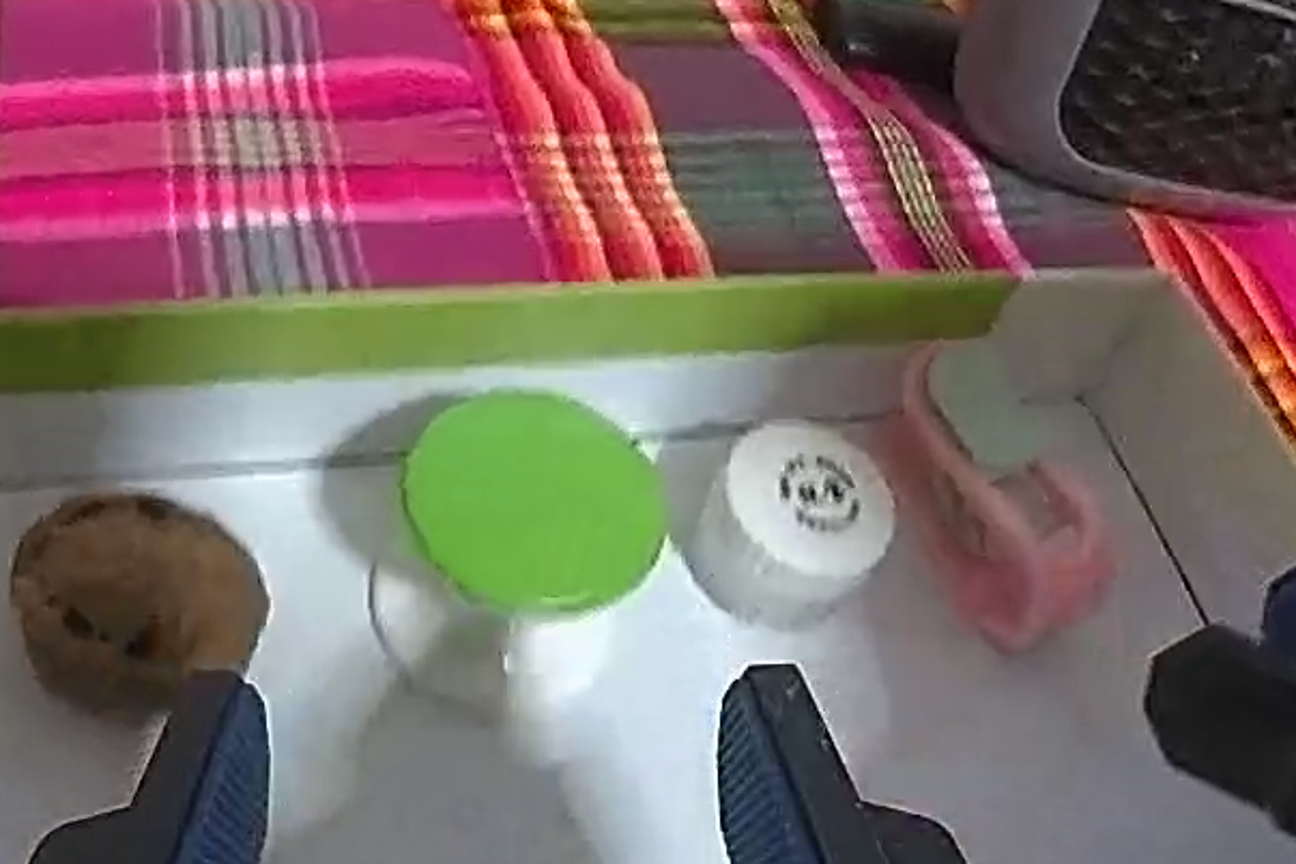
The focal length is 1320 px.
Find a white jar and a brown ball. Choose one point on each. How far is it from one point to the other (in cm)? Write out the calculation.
White jar: pixel (792, 519), depth ≈ 18.3 cm
Brown ball: pixel (136, 605), depth ≈ 15.0 cm
Offset in the image plane ≈ 8.5 cm
Depth offset = 18.3 - 15.0 = 3.3 cm
Straight-line distance = √(offset in the image plane² + depth offset²) = √(8.5² + 3.3²) = 9.1 cm
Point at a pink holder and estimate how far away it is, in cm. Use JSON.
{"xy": [1006, 519], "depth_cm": 18.8}
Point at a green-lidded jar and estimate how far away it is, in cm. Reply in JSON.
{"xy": [523, 540], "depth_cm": 15.8}
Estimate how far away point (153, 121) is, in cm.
24.1
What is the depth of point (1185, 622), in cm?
20.5
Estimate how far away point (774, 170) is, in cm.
26.5
